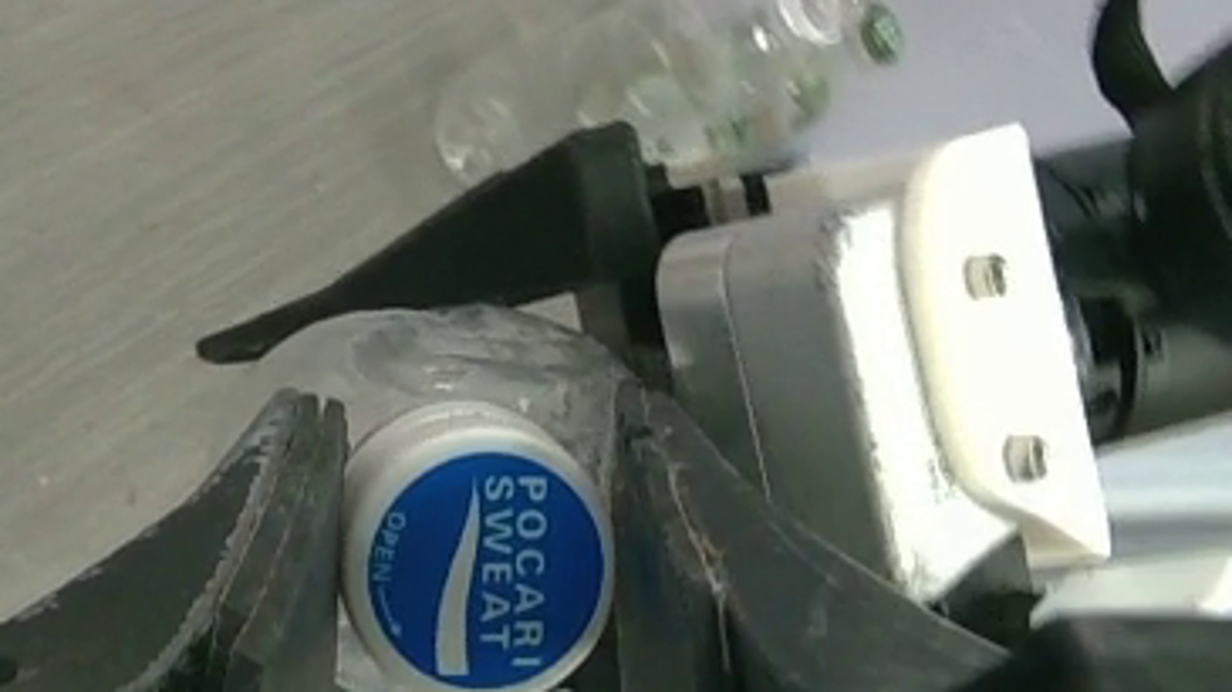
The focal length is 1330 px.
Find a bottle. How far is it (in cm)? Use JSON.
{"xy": [710, 72], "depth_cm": 51.9}
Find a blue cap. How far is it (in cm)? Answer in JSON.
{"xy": [484, 639], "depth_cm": 11.1}
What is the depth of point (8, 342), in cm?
45.6
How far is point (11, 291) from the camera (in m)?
0.461
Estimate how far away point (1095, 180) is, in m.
0.221
